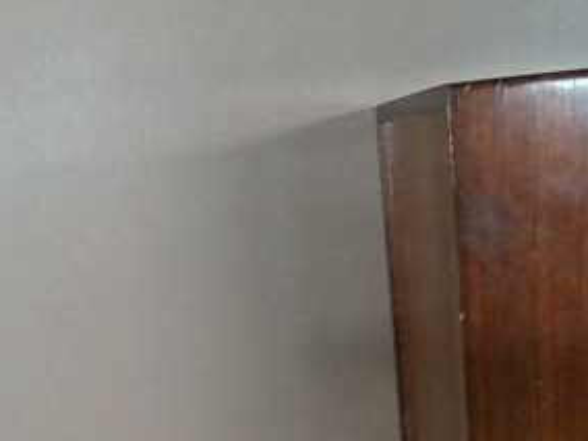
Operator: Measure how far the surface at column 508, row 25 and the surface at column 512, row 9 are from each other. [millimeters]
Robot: About 12 mm
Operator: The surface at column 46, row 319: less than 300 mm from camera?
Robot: No
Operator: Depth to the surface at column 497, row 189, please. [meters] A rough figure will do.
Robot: About 0.40 m
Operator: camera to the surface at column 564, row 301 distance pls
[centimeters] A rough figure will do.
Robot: About 41 cm
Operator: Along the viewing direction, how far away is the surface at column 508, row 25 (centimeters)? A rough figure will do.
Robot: About 60 cm
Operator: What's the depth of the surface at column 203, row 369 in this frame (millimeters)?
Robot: About 613 mm
